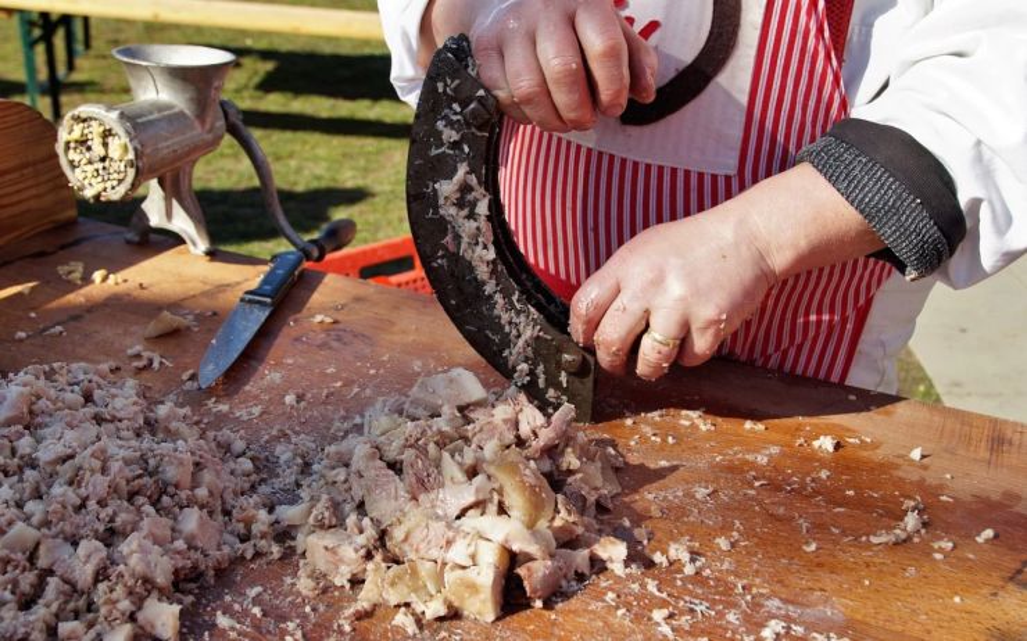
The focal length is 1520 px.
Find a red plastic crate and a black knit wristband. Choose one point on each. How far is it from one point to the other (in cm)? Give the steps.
Red plastic crate: pixel (379, 262), depth ≈ 178.7 cm
Black knit wristband: pixel (893, 192), depth ≈ 103.4 cm
Offset across the image ≈ 41.6 cm
Depth offset = 178.7 - 103.4 = 75.3 cm
Total distance = sqrt(offset across the image^2 + depth offset^2) = sqrt(41.6^2 + 75.3^2) = 86.0 cm
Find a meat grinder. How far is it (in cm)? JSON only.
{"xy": [163, 142], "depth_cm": 126.7}
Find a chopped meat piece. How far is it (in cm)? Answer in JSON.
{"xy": [511, 534], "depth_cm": 95.9}
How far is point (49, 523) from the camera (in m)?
0.950
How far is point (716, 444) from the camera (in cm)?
111.8
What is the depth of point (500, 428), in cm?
105.3
